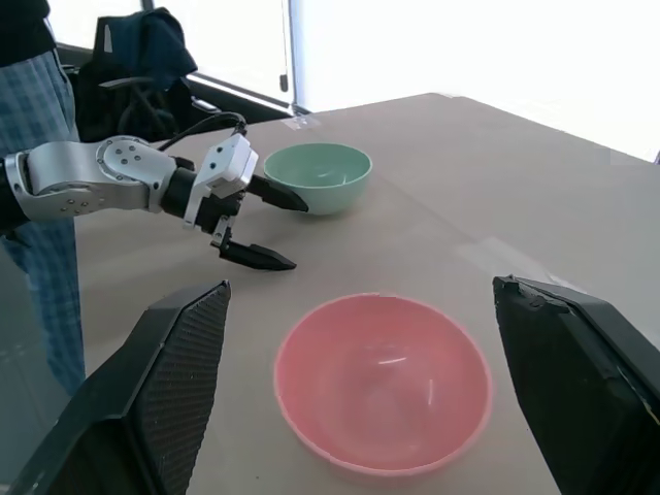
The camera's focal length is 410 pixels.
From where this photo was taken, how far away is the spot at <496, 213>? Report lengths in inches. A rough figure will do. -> 20 inches
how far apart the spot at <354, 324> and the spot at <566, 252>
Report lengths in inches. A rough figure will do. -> 11 inches
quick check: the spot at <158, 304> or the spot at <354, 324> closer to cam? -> the spot at <158, 304>
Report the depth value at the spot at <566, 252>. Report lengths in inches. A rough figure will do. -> 17 inches
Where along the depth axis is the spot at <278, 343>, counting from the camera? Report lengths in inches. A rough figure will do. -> 13 inches
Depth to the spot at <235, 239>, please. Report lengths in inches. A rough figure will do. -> 18 inches
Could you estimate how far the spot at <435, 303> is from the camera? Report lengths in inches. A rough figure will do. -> 15 inches
